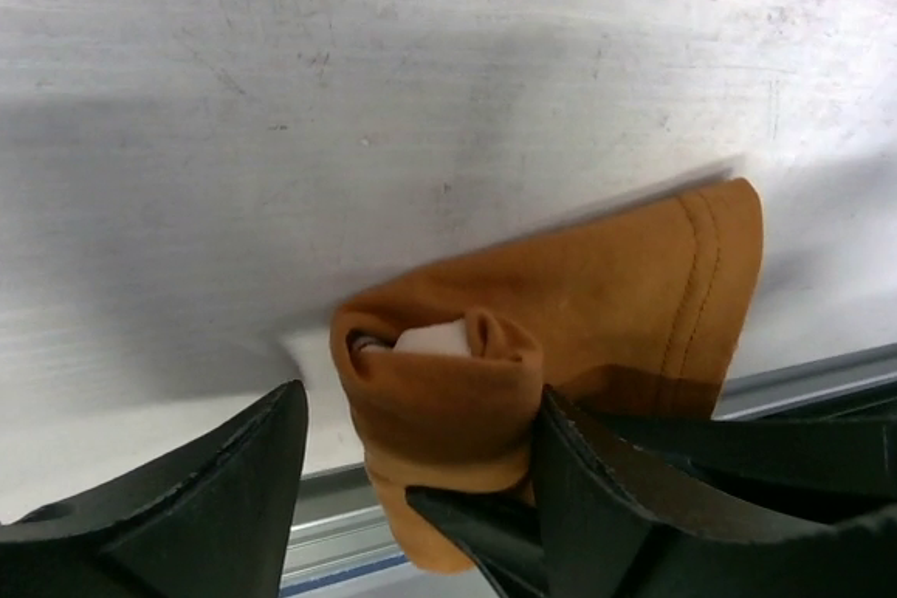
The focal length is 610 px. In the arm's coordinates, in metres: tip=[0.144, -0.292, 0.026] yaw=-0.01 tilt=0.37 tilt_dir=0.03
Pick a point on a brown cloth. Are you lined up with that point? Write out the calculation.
Brown cloth: at (615, 309)
Going straight down, the gripper lands at: (400, 351)
Error right in the image ~ 0.054 m
Error up in the image ~ 0.008 m
Image right, in the arm's axes = (cos(yaw), sin(yaw)) = (cos(-0.01), sin(-0.01)) = (1.000, -0.010)
Image up, in the arm's axes = (-sin(yaw), cos(yaw)) = (0.010, 1.000)
Move = error right * image right + error up * image up = 0.054 * (1.000, -0.010) + 0.008 * (0.010, 1.000) = (0.054, 0.007) m
Goal = tip + move = (0.144, -0.292) + (0.054, 0.007) = (0.198, -0.285) m
Length of the move = sqrt(0.054**2 + 0.007**2) = 0.054 m
Lined up (within 0.02 m)? 0.054 >= 0.02, so no
